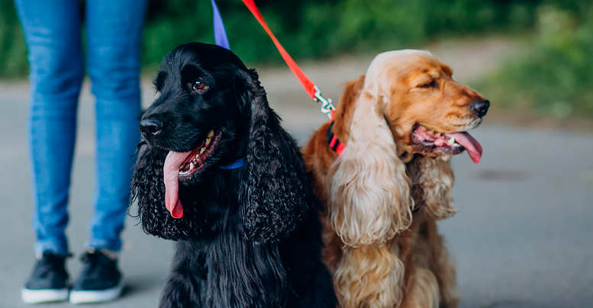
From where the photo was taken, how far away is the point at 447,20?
40.1ft

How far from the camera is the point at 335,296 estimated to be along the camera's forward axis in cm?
190

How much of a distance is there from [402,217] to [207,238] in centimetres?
73

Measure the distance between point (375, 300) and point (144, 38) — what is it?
36.0 feet

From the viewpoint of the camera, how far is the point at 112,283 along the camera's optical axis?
2.45 meters

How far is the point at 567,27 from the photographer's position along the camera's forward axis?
8711mm

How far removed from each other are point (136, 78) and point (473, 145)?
4.85 feet

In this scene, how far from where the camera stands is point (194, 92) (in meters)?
1.73

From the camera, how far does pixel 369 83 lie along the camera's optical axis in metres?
2.12

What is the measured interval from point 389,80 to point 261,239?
79 centimetres

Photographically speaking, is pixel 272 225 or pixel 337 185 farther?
pixel 337 185

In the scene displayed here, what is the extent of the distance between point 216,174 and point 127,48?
953 millimetres

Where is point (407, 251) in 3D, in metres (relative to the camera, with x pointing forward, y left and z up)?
(2.15, -0.43, -0.38)

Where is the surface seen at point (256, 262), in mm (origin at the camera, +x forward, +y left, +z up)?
(1775, 129, -347)

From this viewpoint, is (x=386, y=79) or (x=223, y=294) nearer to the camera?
(x=223, y=294)

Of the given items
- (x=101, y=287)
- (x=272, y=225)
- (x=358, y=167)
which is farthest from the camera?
(x=101, y=287)

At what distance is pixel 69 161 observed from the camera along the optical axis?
246cm

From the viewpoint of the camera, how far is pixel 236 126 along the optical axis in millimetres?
1772

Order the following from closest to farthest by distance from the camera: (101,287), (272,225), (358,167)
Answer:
1. (272,225)
2. (358,167)
3. (101,287)

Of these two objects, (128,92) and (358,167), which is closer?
(358,167)

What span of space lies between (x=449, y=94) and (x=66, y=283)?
1.81 meters

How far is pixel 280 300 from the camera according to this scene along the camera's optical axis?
1.78 metres

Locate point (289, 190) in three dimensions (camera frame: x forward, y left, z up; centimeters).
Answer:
(175, 2, -11)
